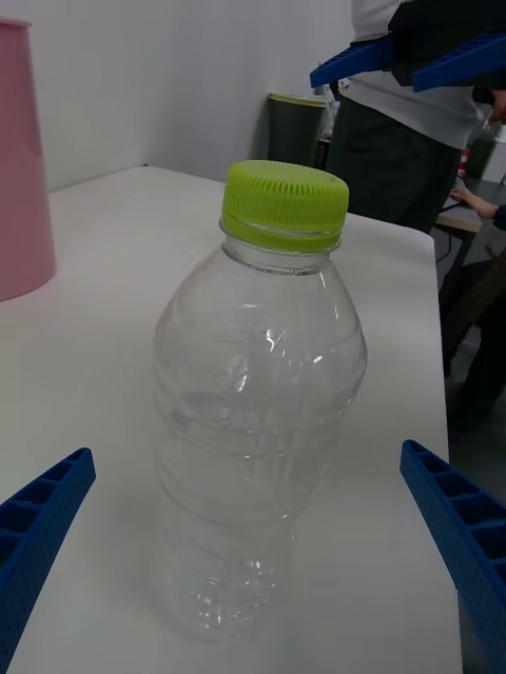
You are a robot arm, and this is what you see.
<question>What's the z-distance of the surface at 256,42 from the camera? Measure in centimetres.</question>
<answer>around 120.3 cm</answer>
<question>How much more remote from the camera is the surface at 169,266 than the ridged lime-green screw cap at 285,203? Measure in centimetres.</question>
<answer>around 40.4 cm</answer>
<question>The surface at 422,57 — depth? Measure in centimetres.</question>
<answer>around 36.9 cm</answer>
